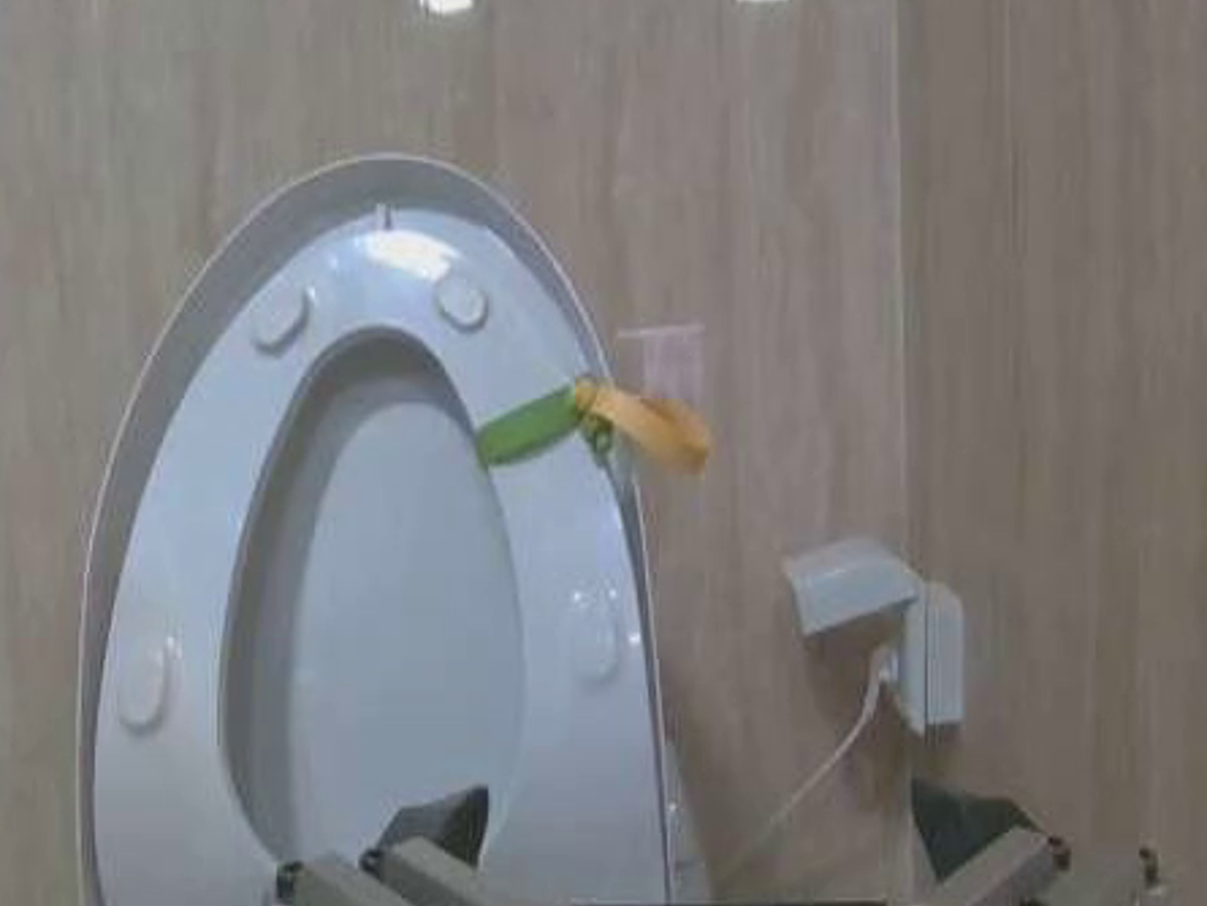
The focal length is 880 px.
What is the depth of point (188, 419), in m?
0.60
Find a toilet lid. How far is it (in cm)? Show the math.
Location: (345, 625)
Opposite edges: (86, 618), (643, 576)
Size in the image = sqrt((643 - 86)^2 + (618 - 576)^2) = 559 px
Physical size: about 36.4 cm
Depth = focal length * physical size / size in the image = 880 * 36.4 / 559 = 57.3 cm
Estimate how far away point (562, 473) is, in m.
0.59
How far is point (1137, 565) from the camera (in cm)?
53.9
